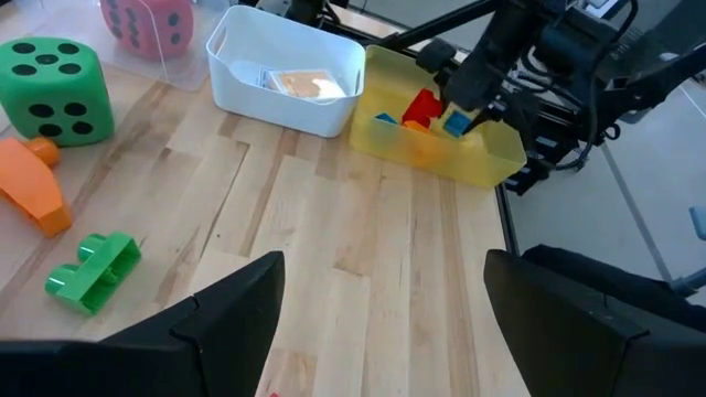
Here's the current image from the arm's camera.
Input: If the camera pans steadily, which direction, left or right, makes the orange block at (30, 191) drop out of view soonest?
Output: right
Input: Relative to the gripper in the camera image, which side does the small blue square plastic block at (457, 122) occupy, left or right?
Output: right
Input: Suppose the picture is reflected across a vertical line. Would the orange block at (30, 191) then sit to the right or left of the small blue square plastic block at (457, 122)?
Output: right
